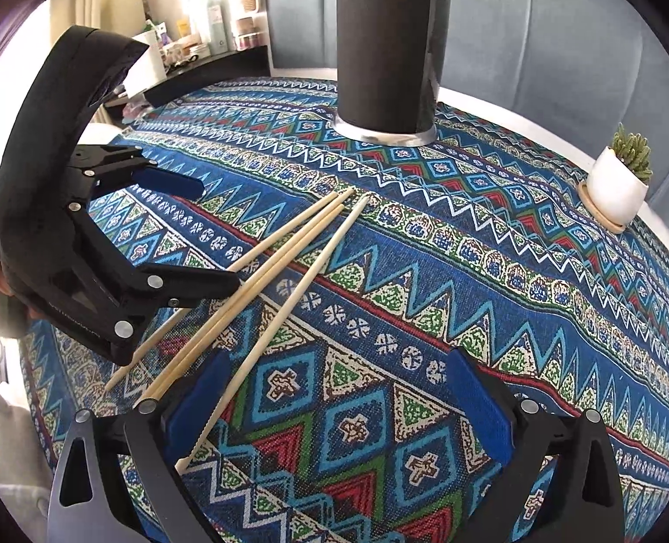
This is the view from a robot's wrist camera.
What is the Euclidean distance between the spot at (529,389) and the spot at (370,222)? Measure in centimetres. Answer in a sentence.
The distance separating the spot at (529,389) and the spot at (370,222) is roughly 13.8 centimetres.
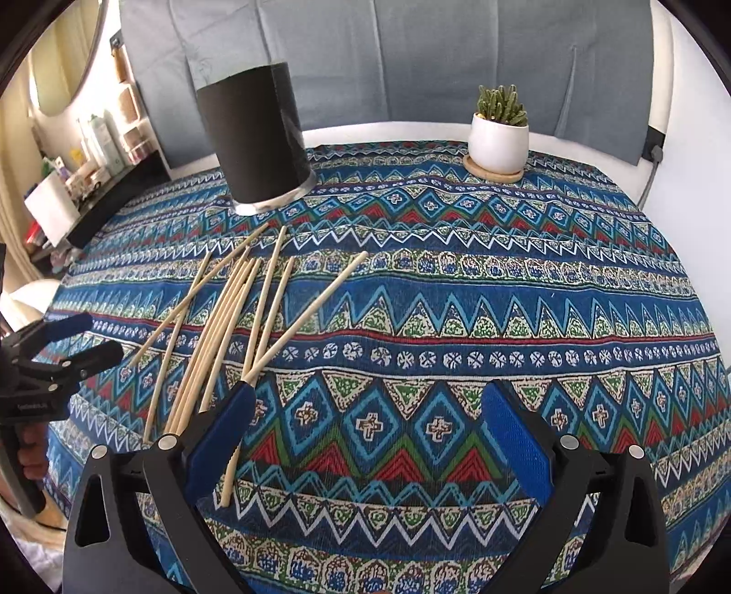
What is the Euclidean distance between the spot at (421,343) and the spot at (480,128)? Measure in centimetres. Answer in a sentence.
The distance separating the spot at (421,343) and the spot at (480,128) is roughly 26.6 centimetres.
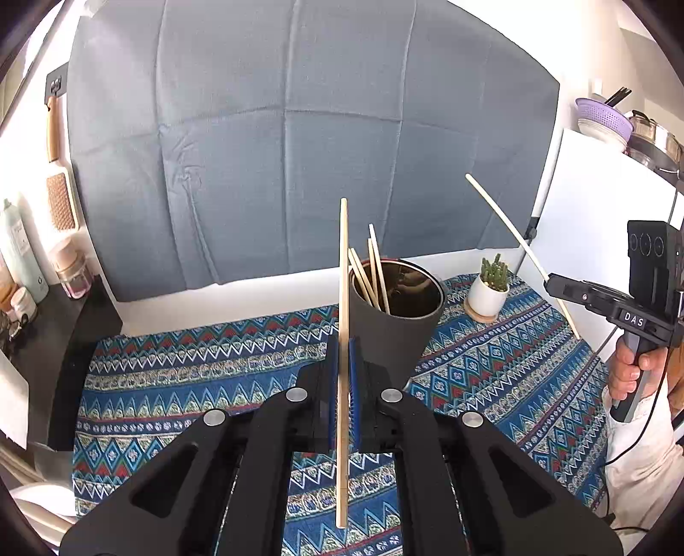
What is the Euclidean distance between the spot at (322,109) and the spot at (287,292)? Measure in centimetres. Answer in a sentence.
The distance separating the spot at (322,109) and the spot at (287,292) is roughly 36.1 centimetres.
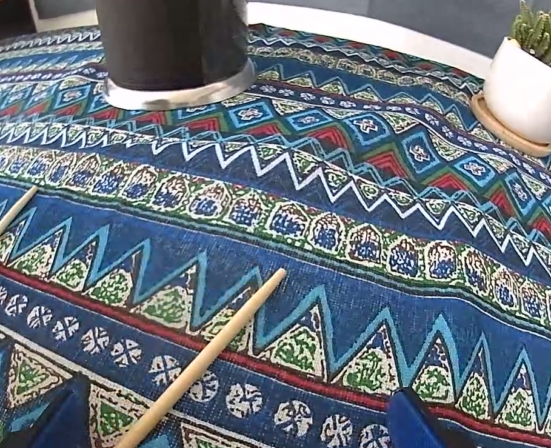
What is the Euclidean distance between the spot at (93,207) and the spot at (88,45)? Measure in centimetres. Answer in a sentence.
The distance separating the spot at (93,207) and the spot at (88,45) is roughly 30.0 centimetres.
